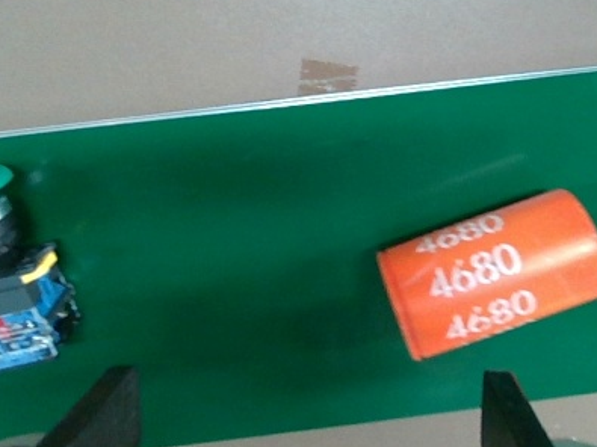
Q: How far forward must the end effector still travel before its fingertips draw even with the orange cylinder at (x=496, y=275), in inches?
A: 2 in
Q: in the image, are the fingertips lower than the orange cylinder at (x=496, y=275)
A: Yes
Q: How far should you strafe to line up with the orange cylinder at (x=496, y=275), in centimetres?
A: Right 6 cm
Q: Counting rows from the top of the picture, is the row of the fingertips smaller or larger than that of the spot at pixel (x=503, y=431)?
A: Smaller
